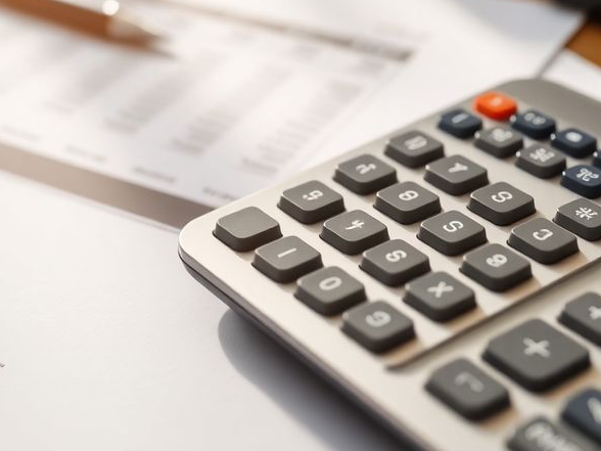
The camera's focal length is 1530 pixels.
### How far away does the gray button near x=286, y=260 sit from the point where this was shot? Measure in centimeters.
27.1 cm

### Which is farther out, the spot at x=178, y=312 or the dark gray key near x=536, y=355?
the spot at x=178, y=312

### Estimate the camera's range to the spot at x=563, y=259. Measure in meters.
0.271 m

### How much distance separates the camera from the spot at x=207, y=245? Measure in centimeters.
27.9 cm

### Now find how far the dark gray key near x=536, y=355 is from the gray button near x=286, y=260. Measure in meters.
0.049 m

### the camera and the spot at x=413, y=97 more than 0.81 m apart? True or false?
false

